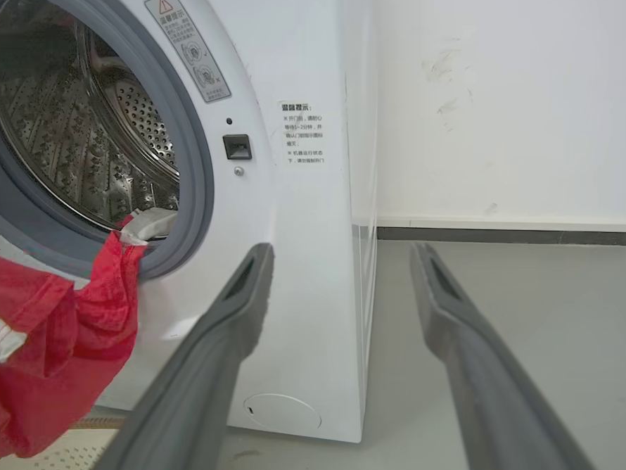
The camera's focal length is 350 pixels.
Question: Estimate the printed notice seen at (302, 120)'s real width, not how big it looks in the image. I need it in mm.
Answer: 32

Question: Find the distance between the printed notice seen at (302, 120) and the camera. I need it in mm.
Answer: 263

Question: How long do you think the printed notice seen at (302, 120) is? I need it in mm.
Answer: 49

